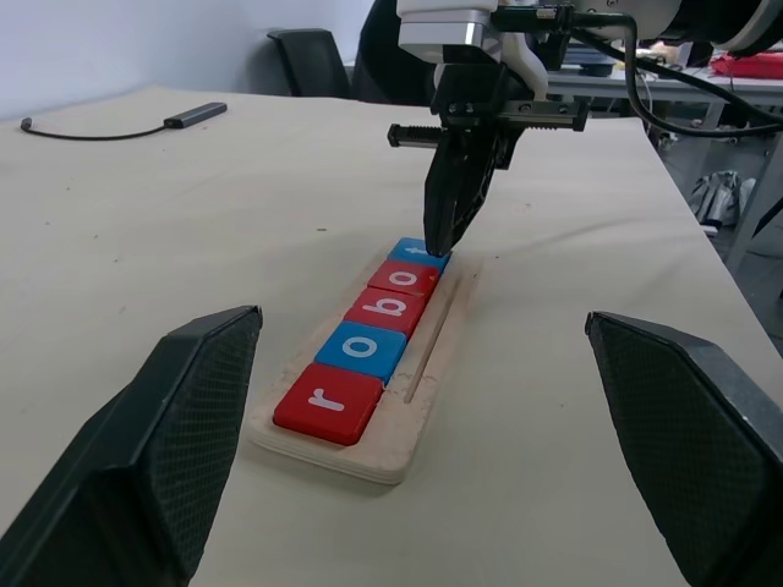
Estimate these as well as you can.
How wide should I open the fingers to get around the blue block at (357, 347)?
Around 3.5 cm.

